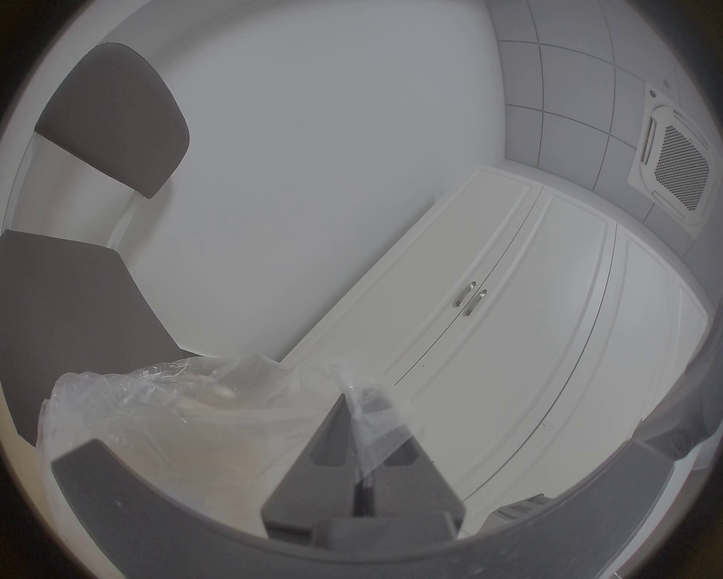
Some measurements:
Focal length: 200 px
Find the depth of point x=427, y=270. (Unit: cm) 70.9 cm.
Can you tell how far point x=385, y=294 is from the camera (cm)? Its depth is about 73.6 cm.
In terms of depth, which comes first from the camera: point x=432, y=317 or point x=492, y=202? That would be point x=432, y=317.
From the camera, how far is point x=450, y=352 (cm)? That's 54.7 cm.
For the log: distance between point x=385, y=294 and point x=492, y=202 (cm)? That's roughly 63.8 cm.
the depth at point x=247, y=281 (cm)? I'd say 72.2 cm.
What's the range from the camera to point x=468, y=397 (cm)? Maybe 46.6 cm.
